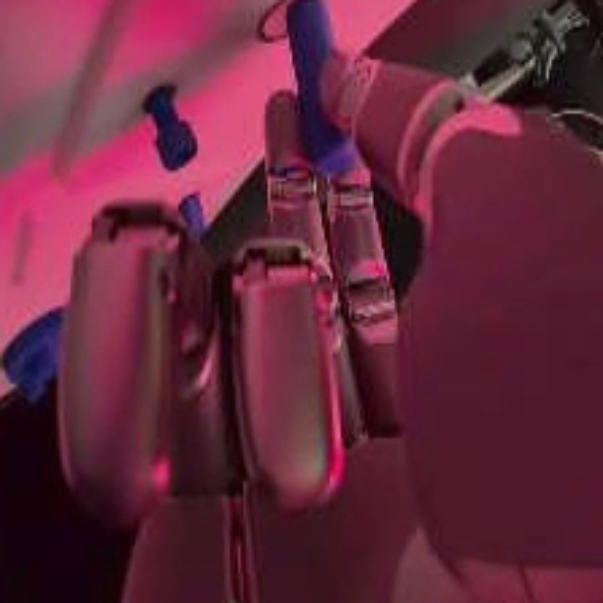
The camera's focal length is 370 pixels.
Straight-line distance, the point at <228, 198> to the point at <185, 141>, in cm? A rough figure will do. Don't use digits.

nineteen centimetres

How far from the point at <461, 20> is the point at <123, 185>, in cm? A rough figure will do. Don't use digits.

twenty-nine centimetres

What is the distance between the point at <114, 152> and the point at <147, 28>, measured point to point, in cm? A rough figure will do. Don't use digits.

five centimetres

